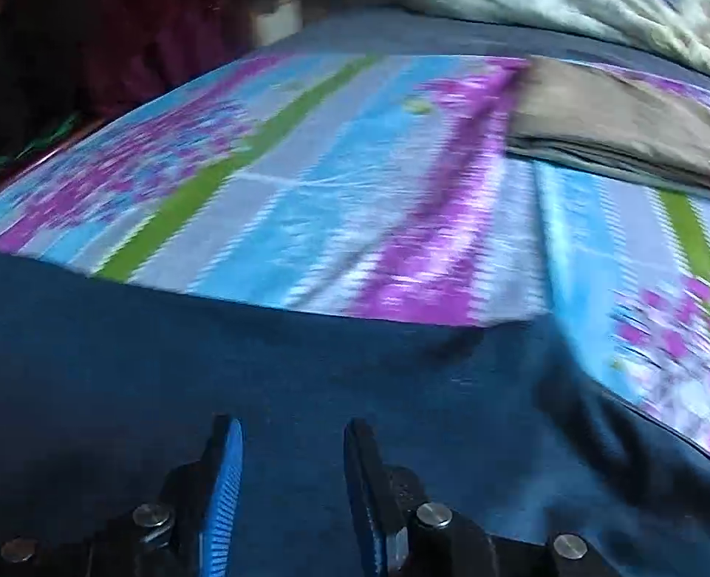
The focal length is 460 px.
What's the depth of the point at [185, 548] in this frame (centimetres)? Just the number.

6.5

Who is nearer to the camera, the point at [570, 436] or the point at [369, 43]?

point at [570, 436]

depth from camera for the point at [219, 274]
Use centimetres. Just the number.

28.9

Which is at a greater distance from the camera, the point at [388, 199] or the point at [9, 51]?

point at [9, 51]

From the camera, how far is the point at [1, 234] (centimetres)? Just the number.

38.6

